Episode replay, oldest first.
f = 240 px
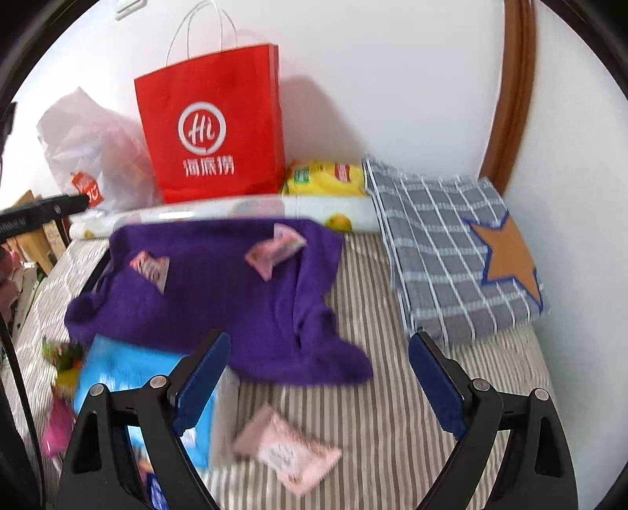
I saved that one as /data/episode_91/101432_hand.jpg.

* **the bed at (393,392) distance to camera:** 20.1 cm
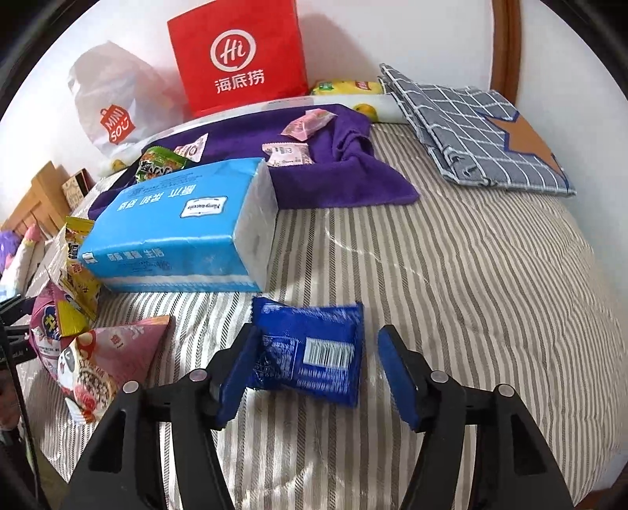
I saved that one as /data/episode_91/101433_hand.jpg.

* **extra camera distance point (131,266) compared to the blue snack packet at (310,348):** 2.8 cm
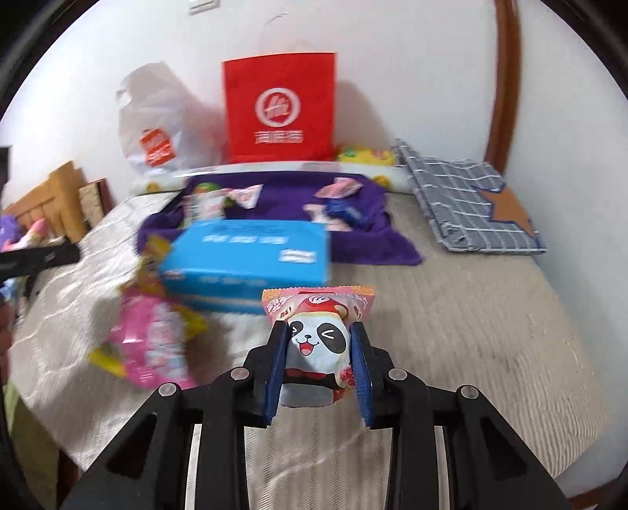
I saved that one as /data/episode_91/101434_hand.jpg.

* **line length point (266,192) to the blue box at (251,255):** 25.0 cm
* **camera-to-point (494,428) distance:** 4.5 cm
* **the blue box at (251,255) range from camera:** 19.8 cm
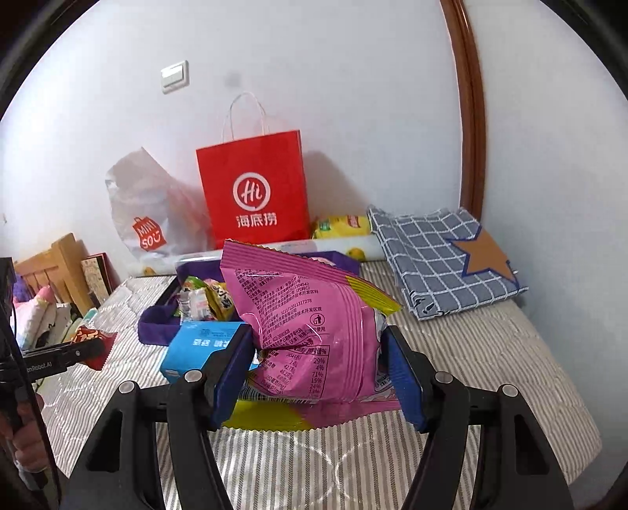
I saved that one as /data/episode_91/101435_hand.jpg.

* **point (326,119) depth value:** 51.6 cm
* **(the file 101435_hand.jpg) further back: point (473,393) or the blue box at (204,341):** The blue box at (204,341)
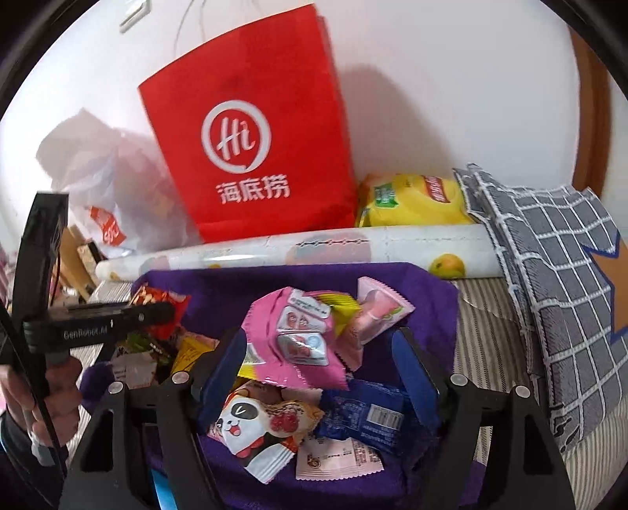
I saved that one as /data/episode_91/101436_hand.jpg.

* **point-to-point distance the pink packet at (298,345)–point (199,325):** 16.1 cm
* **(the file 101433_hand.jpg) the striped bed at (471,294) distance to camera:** 13.8 cm
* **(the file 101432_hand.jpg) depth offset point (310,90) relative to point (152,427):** 31.1 cm
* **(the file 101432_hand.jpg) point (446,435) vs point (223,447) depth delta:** 3.1 cm
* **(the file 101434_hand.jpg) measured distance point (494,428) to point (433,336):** 17.4 cm
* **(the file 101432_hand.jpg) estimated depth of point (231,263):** 29.8 cm
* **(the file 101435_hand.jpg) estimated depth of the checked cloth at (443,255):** 43.1 cm
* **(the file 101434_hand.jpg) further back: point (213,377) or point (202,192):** Point (202,192)
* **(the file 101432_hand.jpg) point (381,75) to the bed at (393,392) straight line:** 48.7 cm
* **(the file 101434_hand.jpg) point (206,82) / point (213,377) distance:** 64.9 cm
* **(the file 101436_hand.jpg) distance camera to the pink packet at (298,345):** 12.7 cm
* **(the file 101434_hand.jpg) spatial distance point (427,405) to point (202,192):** 35.9 cm
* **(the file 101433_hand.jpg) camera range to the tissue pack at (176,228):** 11.5 cm
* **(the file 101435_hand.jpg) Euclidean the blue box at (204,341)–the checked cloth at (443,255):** 43.2 cm
